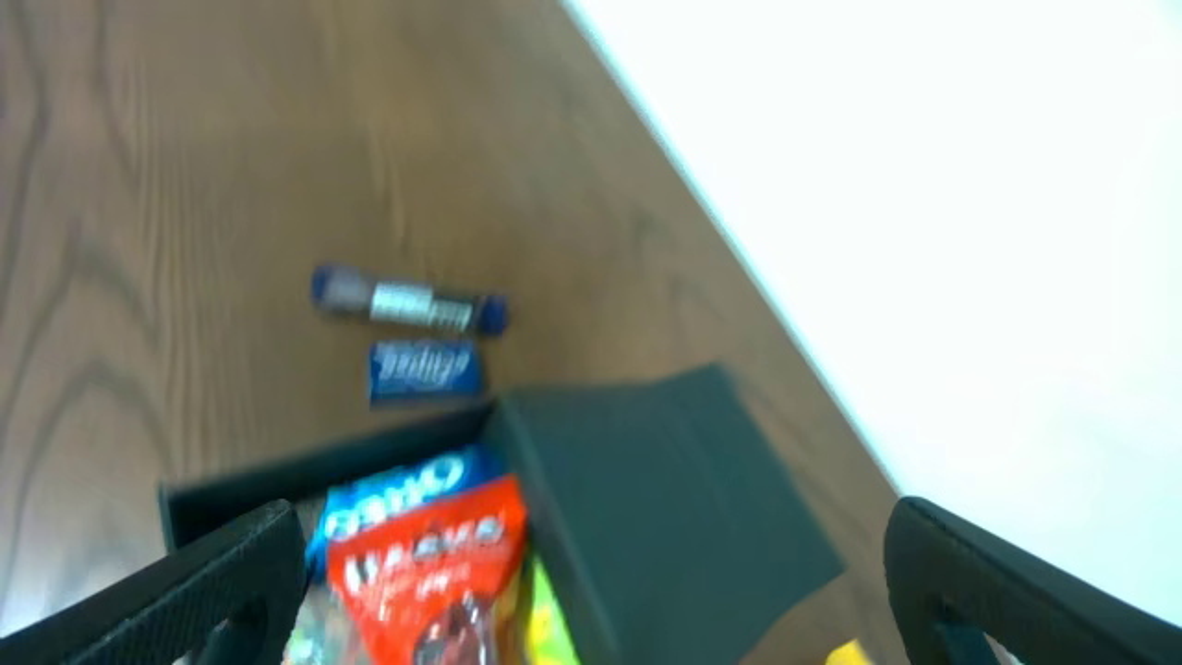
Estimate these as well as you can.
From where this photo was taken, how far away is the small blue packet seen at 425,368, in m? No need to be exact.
0.43 metres
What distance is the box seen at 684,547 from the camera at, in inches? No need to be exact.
16 inches
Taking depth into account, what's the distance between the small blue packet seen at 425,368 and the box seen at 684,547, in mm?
218 millimetres
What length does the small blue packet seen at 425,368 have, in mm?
76 millimetres
